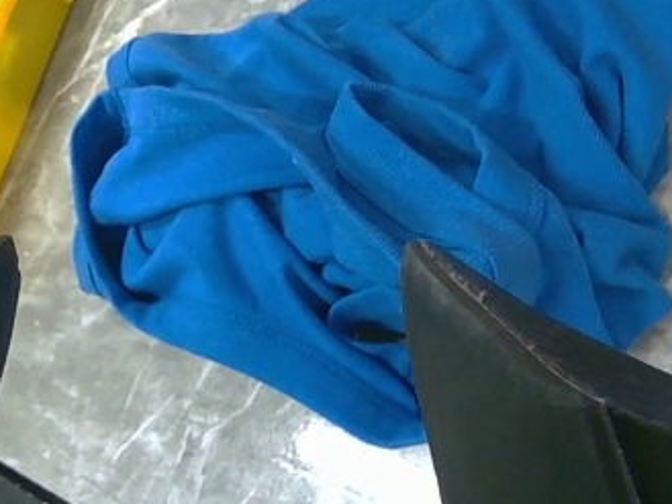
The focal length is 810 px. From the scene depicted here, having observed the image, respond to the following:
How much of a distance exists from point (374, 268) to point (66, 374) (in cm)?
23.7

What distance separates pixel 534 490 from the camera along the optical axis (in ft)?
0.295

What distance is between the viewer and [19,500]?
0.442 metres

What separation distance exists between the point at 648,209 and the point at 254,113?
146 millimetres

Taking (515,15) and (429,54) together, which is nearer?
(515,15)

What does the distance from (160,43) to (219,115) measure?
9.5cm

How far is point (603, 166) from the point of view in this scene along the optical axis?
29.1cm

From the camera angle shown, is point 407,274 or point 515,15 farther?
point 515,15

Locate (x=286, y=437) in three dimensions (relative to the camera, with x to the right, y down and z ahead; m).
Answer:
(-0.023, 0.082, 0.371)

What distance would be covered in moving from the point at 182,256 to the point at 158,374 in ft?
0.315

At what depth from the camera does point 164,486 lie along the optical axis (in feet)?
1.310

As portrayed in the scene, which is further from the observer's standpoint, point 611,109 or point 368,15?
point 368,15

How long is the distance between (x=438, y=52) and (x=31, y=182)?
278mm

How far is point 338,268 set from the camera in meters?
0.317

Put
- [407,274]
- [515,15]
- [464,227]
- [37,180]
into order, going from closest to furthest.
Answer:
1. [407,274]
2. [464,227]
3. [515,15]
4. [37,180]

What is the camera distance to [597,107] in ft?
0.964

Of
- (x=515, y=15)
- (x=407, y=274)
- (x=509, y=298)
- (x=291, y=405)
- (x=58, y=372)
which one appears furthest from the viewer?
(x=58, y=372)

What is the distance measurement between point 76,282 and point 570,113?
286mm

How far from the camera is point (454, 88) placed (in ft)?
1.047

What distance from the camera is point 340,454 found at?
1.173 ft

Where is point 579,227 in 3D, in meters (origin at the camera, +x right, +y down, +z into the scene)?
(0.082, -0.009, 0.288)

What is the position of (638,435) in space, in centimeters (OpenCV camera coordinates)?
(2.4, 1.4, 6.9)

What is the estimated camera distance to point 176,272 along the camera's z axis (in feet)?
1.148
